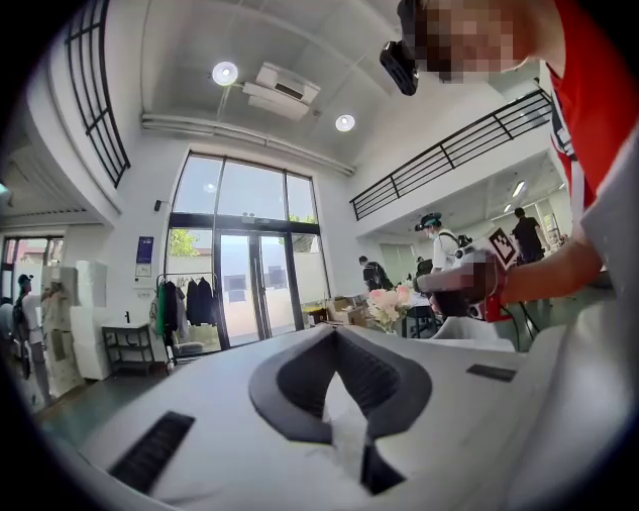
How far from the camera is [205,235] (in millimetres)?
2385

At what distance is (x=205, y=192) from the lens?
97.54 inches

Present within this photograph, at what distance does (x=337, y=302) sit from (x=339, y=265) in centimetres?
95.2

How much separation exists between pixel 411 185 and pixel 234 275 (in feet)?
13.32

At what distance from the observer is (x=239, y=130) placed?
7.966 feet

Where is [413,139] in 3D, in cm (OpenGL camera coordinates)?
(212.4, 265.2, -260.7)

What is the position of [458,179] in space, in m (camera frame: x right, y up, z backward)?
(2.492, 1.367, -1.947)

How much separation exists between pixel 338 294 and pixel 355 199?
2691 millimetres

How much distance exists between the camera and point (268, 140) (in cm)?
288.2

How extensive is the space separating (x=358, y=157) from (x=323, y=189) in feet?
5.28

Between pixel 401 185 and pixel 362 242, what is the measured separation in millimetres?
1835

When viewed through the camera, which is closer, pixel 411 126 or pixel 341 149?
pixel 411 126

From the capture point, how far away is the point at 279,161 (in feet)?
10.73

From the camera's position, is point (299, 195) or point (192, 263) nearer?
point (192, 263)

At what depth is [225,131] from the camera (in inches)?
92.72

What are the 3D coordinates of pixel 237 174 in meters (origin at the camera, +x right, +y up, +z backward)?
(-1.850, 1.808, -2.961)

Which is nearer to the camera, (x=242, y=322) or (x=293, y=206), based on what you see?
(x=242, y=322)

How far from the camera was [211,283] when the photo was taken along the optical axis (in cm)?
225.5

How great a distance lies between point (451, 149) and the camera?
6.601 ft

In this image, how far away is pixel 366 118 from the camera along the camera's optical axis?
3.24 m

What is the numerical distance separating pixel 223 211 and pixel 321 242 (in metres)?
2.25
